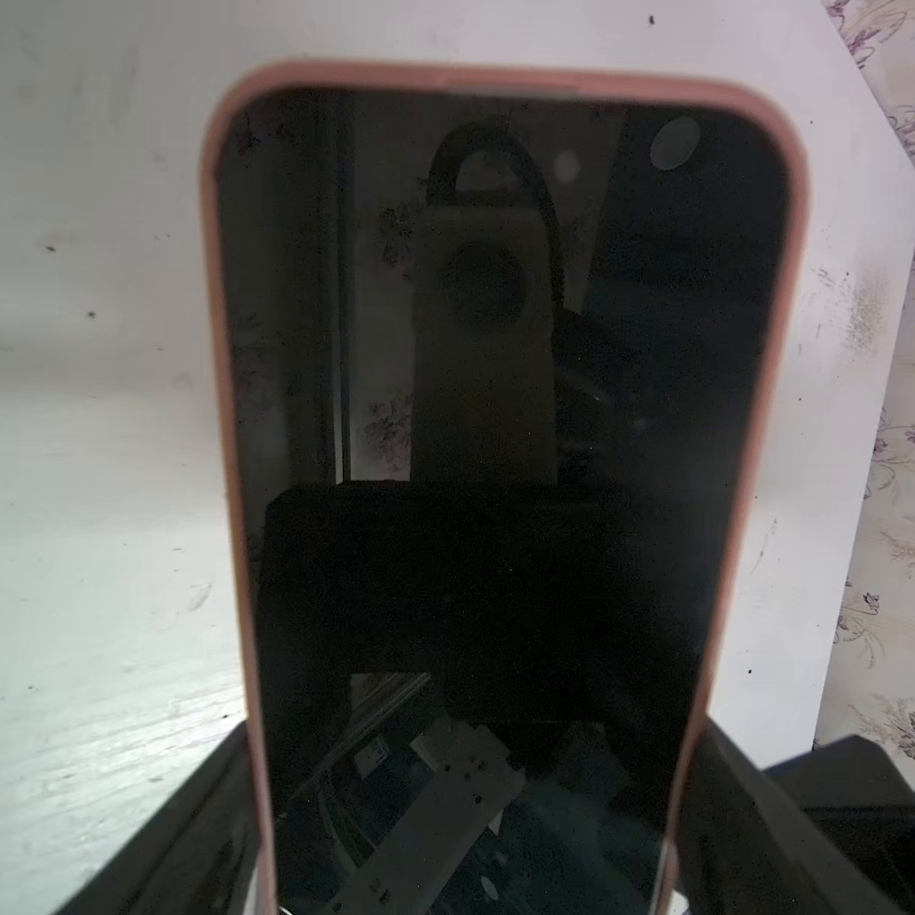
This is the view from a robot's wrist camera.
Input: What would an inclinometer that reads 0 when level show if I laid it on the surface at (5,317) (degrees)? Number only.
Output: 0
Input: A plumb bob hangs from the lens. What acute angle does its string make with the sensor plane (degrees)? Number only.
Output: 51
